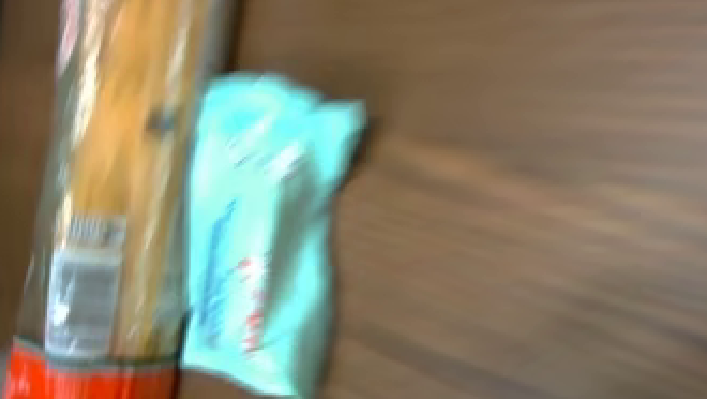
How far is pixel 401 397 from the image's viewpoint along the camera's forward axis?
0.853 feet

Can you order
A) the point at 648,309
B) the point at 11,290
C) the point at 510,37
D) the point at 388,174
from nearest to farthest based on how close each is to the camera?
the point at 648,309 < the point at 510,37 < the point at 388,174 < the point at 11,290

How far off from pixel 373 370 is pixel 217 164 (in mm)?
101

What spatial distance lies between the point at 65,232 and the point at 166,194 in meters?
0.042

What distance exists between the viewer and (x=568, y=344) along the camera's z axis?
22.8cm

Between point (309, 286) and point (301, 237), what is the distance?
2.0 cm

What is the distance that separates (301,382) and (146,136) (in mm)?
117

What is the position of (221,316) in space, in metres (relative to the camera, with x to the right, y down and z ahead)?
(-0.050, 0.045, 0.264)

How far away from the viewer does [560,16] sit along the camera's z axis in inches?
9.29

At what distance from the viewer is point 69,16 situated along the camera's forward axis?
285 millimetres

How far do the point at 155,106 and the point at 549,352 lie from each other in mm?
180

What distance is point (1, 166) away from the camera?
409 millimetres

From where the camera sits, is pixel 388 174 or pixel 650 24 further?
pixel 388 174

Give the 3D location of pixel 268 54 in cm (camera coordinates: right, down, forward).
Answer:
(-3.6, -6.2, 30.3)

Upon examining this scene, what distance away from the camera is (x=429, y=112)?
26.0 centimetres

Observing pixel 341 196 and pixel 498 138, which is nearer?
pixel 498 138

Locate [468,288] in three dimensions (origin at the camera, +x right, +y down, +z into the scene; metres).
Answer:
(0.041, 0.032, 0.248)

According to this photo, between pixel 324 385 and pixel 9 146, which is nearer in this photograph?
pixel 324 385

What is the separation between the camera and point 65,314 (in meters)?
0.277

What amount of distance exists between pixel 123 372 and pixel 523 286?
0.169 meters

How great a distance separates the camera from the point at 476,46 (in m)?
0.252

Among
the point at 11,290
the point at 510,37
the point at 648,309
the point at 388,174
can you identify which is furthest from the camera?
the point at 11,290

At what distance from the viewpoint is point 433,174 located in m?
0.258
